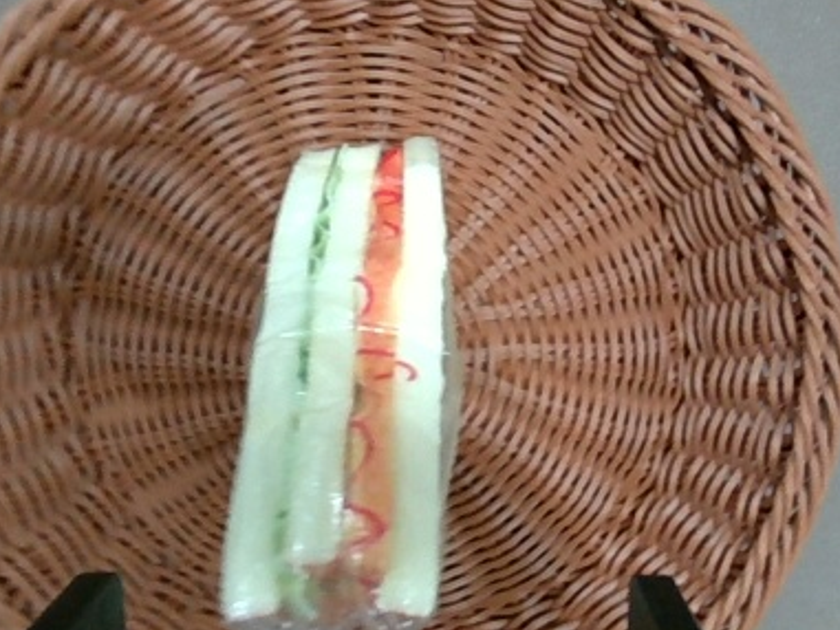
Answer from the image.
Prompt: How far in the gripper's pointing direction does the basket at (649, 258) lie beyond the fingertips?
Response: 5.7 in.

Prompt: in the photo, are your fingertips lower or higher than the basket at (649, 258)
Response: Lower.

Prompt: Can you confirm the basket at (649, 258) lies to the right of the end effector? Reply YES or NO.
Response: YES.

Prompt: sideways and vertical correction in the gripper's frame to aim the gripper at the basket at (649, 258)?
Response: Right 3.3 in, up 1.9 in.

